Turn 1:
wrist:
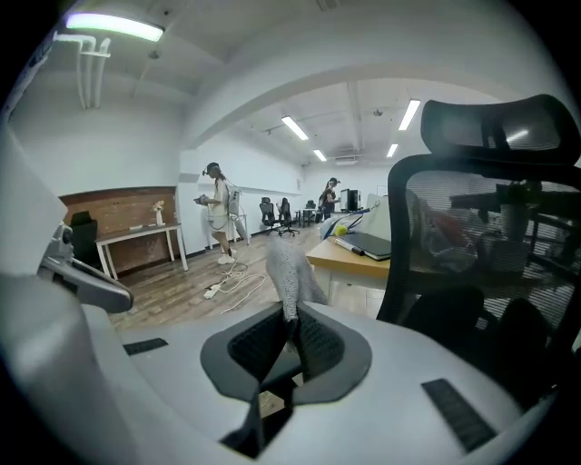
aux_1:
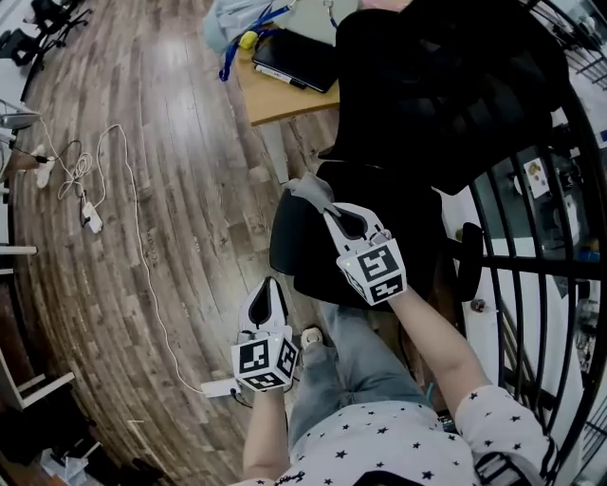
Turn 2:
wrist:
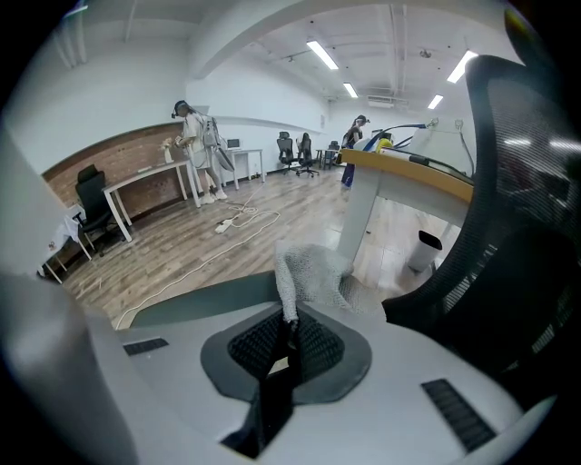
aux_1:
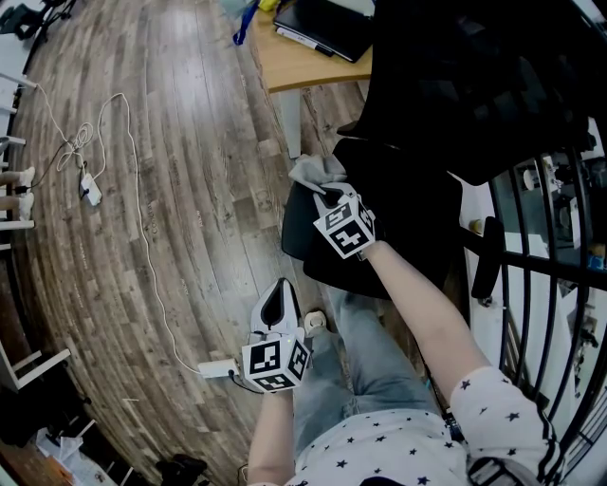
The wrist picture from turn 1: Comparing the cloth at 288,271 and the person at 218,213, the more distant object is the person.
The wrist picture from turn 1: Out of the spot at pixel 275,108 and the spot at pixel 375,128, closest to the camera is the spot at pixel 275,108.
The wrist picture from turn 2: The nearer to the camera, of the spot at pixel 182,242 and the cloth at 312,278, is the cloth at 312,278.
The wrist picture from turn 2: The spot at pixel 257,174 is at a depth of 3.37 metres.
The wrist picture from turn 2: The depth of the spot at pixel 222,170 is 2.55 metres.
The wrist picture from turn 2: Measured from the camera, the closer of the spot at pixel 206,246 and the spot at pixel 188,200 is the spot at pixel 206,246.
